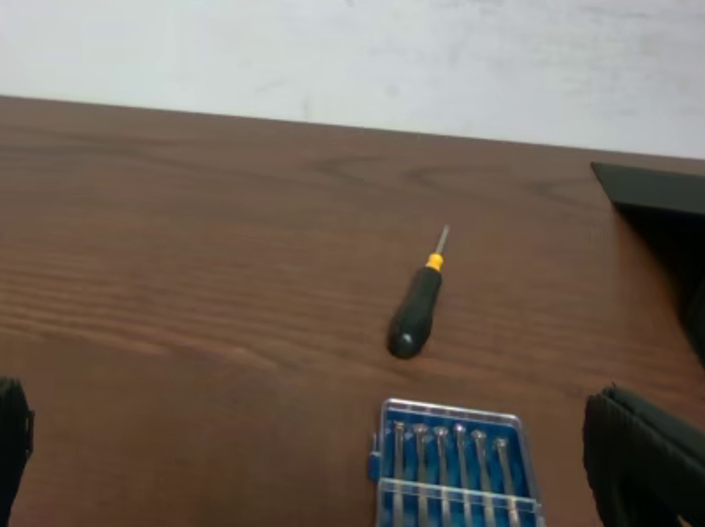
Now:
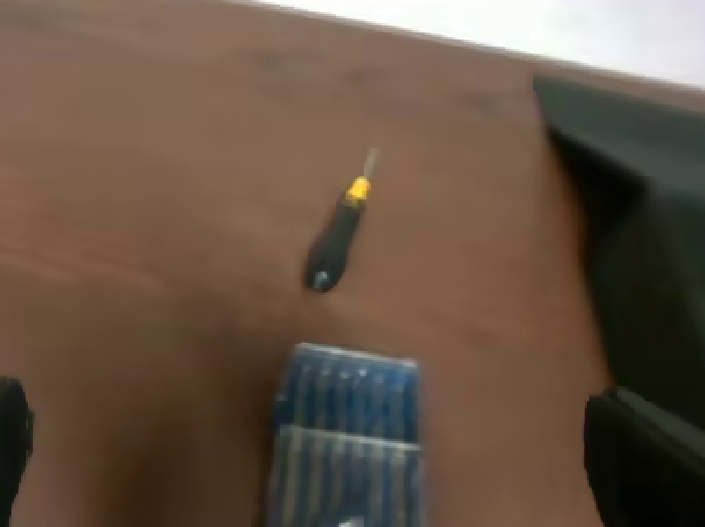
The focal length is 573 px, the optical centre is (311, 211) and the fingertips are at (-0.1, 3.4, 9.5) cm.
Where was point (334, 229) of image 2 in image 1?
[414, 292]
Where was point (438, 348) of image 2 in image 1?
[539, 405]
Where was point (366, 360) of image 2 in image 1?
[462, 415]
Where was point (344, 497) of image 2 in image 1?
out of view
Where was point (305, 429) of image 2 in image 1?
[405, 483]
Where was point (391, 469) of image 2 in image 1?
[506, 524]
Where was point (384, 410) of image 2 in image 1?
[488, 465]
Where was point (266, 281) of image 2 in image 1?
[351, 349]
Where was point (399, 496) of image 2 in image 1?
out of view
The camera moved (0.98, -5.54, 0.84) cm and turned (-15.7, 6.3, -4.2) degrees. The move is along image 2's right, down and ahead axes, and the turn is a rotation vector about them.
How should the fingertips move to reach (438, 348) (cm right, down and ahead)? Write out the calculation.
Match in image 1: (539, 405)
Lens distortion: small
Without the rotation = (539, 405) rotated by (15.7, -6.3, 4.2) degrees = (451, 250)
Disparity in y = 250 - 348 = -98 px
Pixels from centre = 250 - 211 = 39 px
Depth = (focal length * move down - pixels from centre * move ahead) / disparity = (573 * (-5.54) - 39 * 0.84) / (-98) = (-3174.42 - 32.76) / (-98) = -3207.18 / (-98) = 32.7 cm
Right of the camera = (x - centre x) * depth / focal length = (438 - 311) * 32.7 / 573 = 7.2 cm
Down from the camera = (y - centre y) * depth / focal length = (348 - 211) * 32.7 / 573 = 7.8 cm
From the fingertips = (right, down, depth) - fingertips = (7.2, 7.8, 32.7) - (-0.1, 3.4, 9.5) = (7.3, 4.4, 23.2) cm
Between the fingers? no
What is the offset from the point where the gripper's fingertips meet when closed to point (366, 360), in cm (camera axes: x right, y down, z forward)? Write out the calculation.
Match in image 1: (462, 415)
Lens distortion: small
Without the rotation = (462, 415) rotated by (15.7, -6.3, 4.2) degrees = (381, 255)
Disparity in y = 255 - 360 = -105 px
Pixels from centre = 255 - 211 = 44 px
Depth = (focal length * move down - pixels from centre * move ahead) / disparity = (573 * (-5.54) - 44 * 0.84) / (-105) = (-3174.42 - 36.96) / (-105) = -3211.38 / (-105) = 30.6 cm
Right of the camera = (x - centre x) * depth / focal length = (366 - 311) * 30.6 / 573 = 2.9 cm
Down from the camera = (y - centre y) * depth / focal length = (360 - 211) * 30.6 / 573 = 8.0 cm
From the fingertips = (right, down, depth) - fingertips = (2.9, 8.0, 30.6) - (-0.1, 3.4, 9.5) = (3.0, 4.6, 21.1) cm
Between the fingers? no
